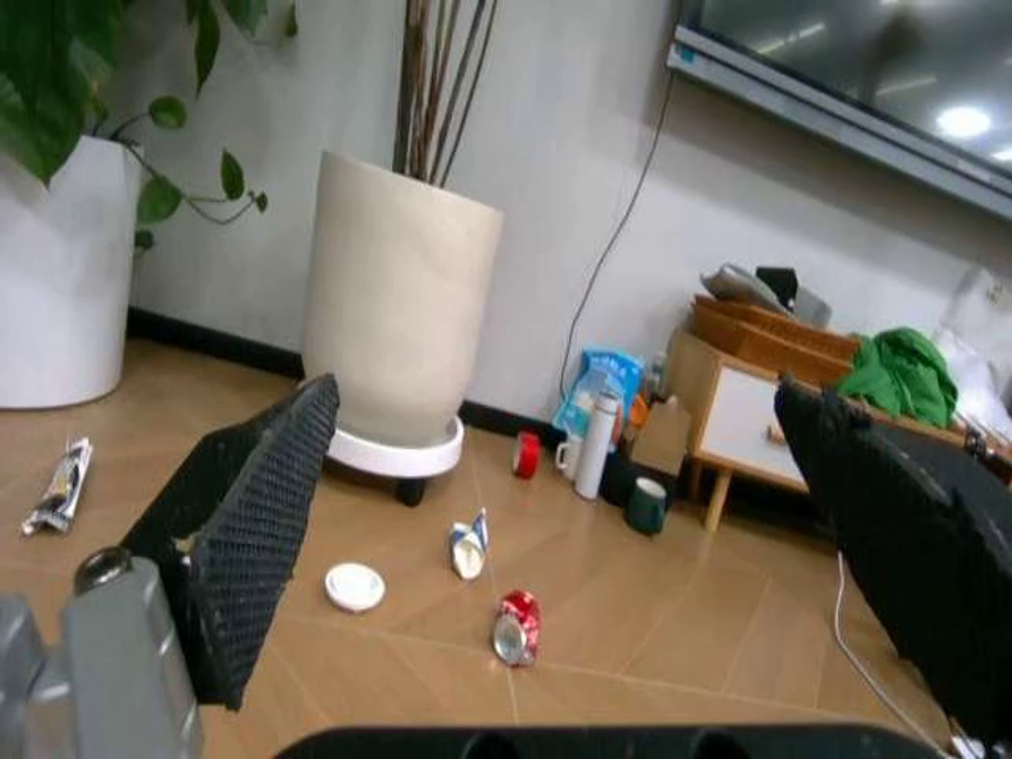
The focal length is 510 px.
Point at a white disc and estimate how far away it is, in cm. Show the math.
Position in the image: (356, 589)
Opposite edges: (326, 576), (381, 598)
Size in the image = sqrt((381 - 326)^2 + (598 - 576)^2) = 59 px
Physical size: about 9.5 cm
Distance = focal length * physical size / size in the image = 510 * 9.5 / 59 = 82.1 cm
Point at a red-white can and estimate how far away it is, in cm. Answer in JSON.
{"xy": [517, 615], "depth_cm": 84.2}
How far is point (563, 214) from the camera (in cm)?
152.9
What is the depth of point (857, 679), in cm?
104.5
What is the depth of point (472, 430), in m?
1.577
